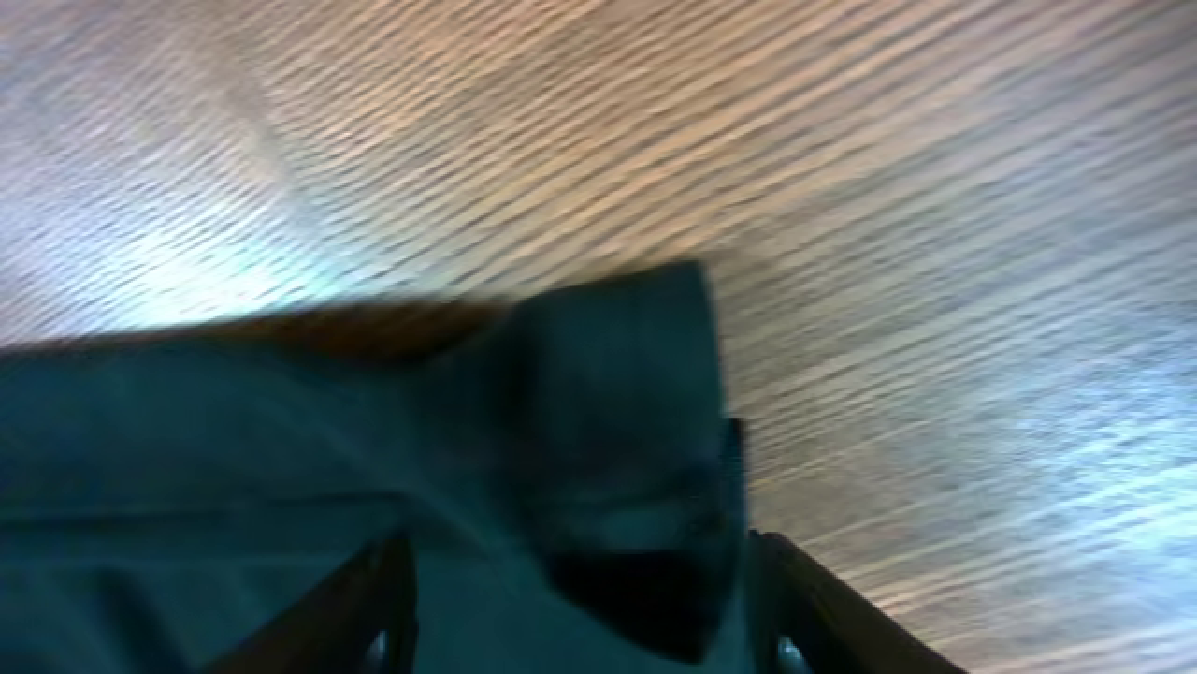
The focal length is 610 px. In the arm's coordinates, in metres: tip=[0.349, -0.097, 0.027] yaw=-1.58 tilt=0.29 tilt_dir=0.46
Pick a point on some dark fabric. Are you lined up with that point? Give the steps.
Dark fabric: at (214, 461)
Going straight down, the gripper lands at: (614, 473)
Offset right in the picture ≈ -0.100 m
Offset up in the picture ≈ -0.006 m
Picture right, in the arm's axes = (cos(yaw), sin(yaw)) = (cos(-1.58), sin(-1.58)) = (-0.009, -1.000)
Picture up, in the arm's axes = (-sin(yaw), cos(yaw)) = (1.000, -0.009)
Move = offset right × picture right + offset up × picture up = -0.100 × (-0.009, -1.000) + (-0.006) × (1.000, -0.009) = (-0.005, 0.100) m
Target = tip + move = (0.349, -0.097) + (-0.005, 0.100) = (0.344, 0.003) m
Length of the move = √((-0.005)² + 0.100²) = 0.100 m
Lined up (within 0.02 m)? 0.100 ≥ 0.02, so no
